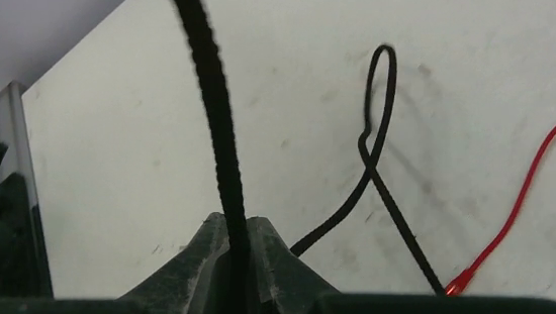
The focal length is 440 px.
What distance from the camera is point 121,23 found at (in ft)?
1.771

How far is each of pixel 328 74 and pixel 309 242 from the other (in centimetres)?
13.7

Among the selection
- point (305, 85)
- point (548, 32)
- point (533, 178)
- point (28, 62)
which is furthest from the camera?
point (28, 62)

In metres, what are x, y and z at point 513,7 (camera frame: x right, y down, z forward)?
(0.156, -0.099, 0.304)

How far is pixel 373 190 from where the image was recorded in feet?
0.933

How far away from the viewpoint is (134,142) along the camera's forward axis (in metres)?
0.416

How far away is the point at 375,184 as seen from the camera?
28.3 centimetres

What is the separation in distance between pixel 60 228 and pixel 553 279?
390 millimetres

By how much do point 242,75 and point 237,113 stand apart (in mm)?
42

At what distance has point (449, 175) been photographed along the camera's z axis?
0.268m

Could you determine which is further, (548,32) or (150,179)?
(150,179)

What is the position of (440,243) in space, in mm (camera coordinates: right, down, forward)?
(90, 49, 250)

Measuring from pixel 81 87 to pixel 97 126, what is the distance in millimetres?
85

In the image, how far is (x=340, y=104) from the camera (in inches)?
12.96

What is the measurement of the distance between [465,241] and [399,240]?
3.5cm

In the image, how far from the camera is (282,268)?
9.5cm

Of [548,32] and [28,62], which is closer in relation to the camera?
[548,32]

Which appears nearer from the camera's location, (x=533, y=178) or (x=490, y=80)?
(x=533, y=178)

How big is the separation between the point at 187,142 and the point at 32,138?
0.250m

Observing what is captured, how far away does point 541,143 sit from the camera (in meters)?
0.254

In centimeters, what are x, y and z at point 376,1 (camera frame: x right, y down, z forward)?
(7.9, -12.5, 36.3)

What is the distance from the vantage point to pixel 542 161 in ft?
0.818

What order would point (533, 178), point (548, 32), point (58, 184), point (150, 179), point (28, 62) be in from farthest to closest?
point (28, 62), point (58, 184), point (150, 179), point (548, 32), point (533, 178)
